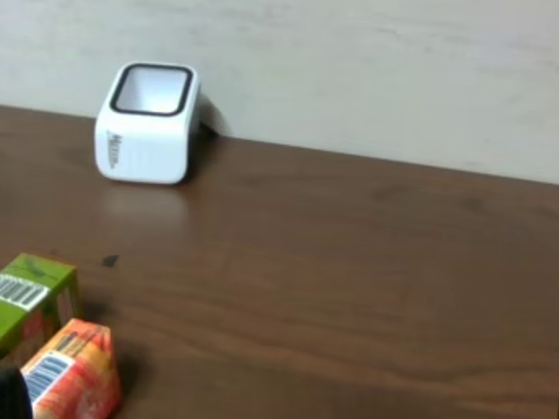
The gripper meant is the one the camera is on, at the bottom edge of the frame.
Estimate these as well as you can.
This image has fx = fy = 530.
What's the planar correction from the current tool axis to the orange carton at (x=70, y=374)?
It's 10.0 cm to the left and 9.2 cm down in the gripper's frame.
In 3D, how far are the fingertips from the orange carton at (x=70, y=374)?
Distance is 17.9 cm.
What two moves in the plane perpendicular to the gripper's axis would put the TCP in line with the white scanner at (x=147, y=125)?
The sideways and vertical offset from the gripper's axis to the white scanner at (x=147, y=125) is 13.2 cm to the left and 5.1 cm down.
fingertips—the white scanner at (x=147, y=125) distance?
42.9 cm away.
